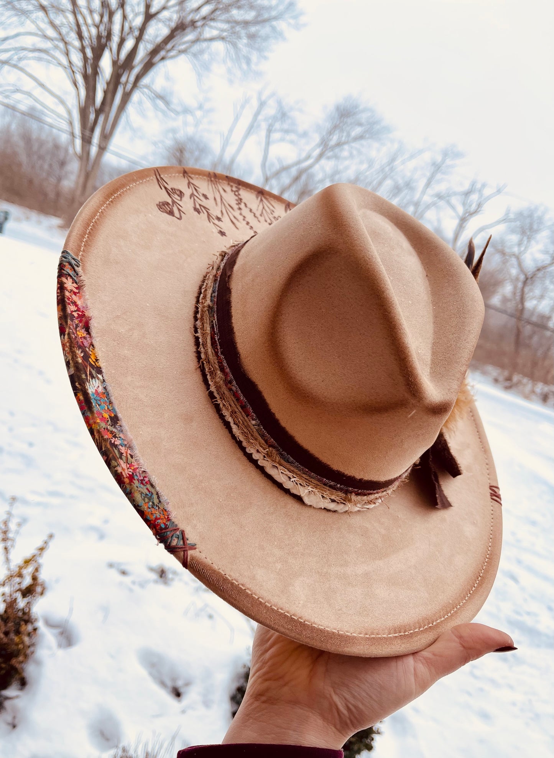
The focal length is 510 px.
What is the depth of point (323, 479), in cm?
32.6
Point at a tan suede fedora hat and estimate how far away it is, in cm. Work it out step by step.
Location: (289, 402)
Endpoints: (122, 178), (452, 625)
Apparent span = sqrt((452 - 122)**2 + (625 - 178)**2) = 556 px
Physical span ~ 34.0 cm
Distance from the camera = focal length * physical span / apparent span = 510 * 34.0 / 556 = 31.2 cm
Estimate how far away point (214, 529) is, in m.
0.29
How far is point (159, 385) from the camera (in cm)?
30.7
